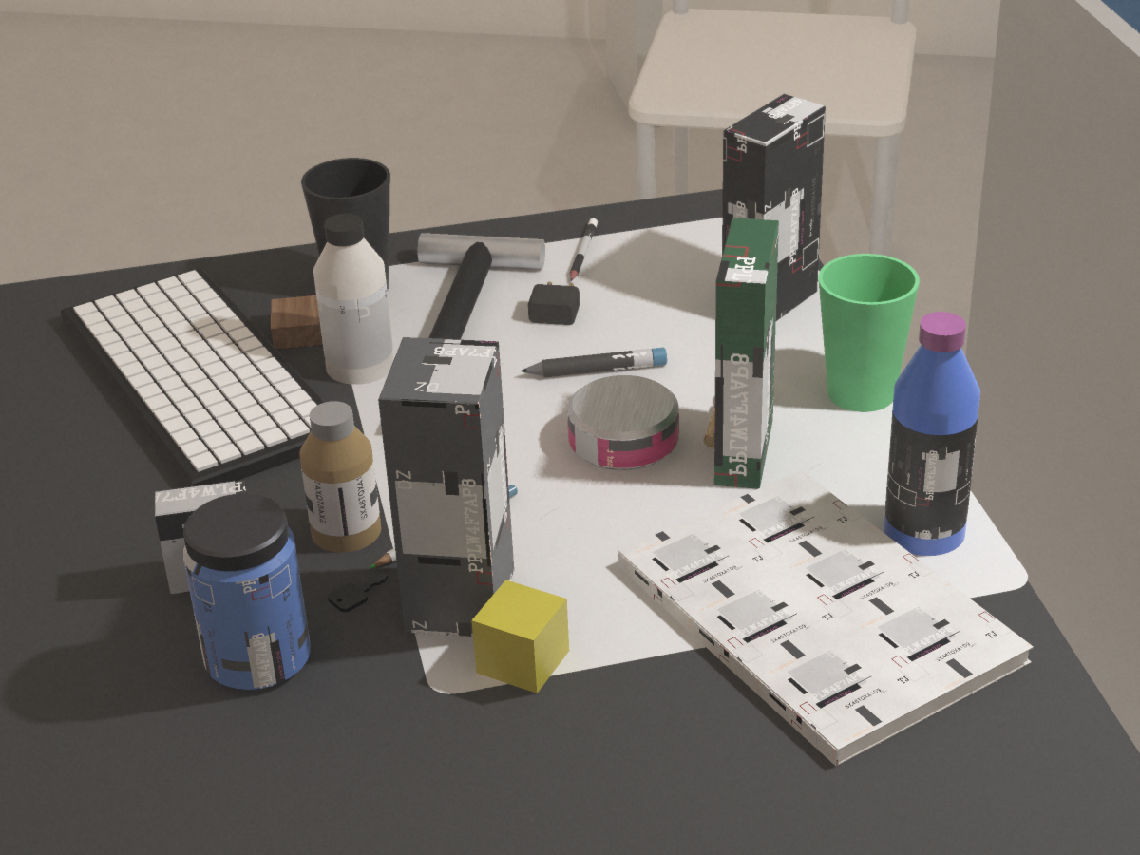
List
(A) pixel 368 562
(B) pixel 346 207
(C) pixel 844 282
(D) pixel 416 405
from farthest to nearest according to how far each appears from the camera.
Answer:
(B) pixel 346 207 → (C) pixel 844 282 → (A) pixel 368 562 → (D) pixel 416 405

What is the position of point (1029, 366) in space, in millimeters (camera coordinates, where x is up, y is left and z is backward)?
(59, -440, -1814)

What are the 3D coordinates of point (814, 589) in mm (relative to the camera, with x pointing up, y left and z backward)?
(-110, -166, -1282)

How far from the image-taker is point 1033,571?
1.881 m

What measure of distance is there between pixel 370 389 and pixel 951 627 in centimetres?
52.6

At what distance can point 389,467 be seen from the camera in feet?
3.946

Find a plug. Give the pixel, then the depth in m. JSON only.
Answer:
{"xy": [554, 304], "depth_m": 1.587}

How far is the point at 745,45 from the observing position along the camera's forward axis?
10.482 ft

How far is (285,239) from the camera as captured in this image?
11.963 feet

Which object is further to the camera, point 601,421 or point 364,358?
point 364,358

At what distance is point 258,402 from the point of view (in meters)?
1.495

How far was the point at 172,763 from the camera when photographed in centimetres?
118.9

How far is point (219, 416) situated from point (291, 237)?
7.281 ft

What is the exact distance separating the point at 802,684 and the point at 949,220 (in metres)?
2.537

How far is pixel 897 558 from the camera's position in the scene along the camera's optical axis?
4.286 ft

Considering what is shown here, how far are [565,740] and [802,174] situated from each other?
0.564 metres

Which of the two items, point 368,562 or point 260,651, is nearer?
point 260,651

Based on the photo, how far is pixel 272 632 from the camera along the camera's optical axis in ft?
3.979

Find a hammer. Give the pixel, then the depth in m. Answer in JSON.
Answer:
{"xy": [473, 271], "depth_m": 1.630}
